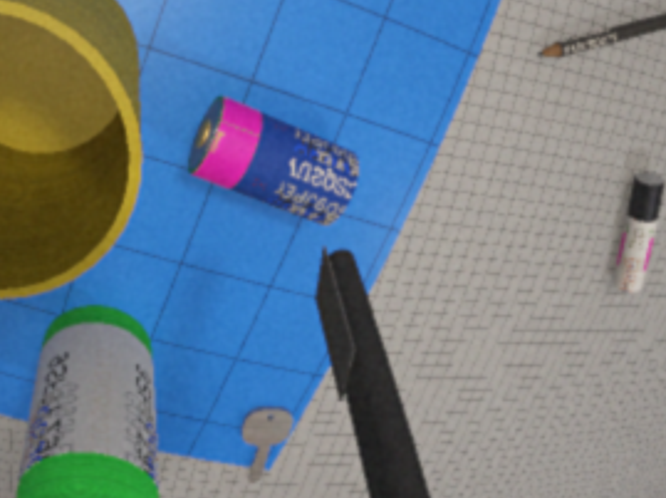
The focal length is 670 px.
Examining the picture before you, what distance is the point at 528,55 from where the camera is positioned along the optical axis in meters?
0.29

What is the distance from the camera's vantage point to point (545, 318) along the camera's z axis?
377 millimetres

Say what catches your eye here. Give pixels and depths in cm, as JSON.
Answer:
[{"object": "key", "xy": [266, 434], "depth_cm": 35.5}, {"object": "pencil", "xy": [622, 33], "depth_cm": 29.6}, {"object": "bottle", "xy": [90, 484], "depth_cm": 20.2}, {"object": "battery", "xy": [273, 162], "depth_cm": 24.9}]

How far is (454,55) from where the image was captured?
0.933 feet

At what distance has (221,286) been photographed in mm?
307

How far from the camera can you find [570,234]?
0.35 meters

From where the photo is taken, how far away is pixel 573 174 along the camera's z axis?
0.34m

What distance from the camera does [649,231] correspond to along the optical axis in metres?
0.35

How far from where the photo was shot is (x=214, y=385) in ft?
1.10
